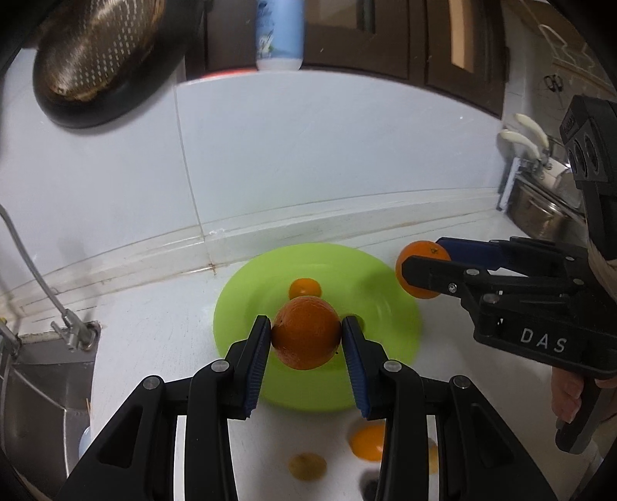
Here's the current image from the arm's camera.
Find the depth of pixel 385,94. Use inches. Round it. about 10 in
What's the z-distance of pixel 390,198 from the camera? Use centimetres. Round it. about 37 cm
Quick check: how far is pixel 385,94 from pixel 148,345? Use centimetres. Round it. about 43 cm
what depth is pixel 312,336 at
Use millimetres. about 104 mm
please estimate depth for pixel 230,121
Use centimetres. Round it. about 22 cm
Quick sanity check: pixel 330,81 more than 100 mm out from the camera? yes
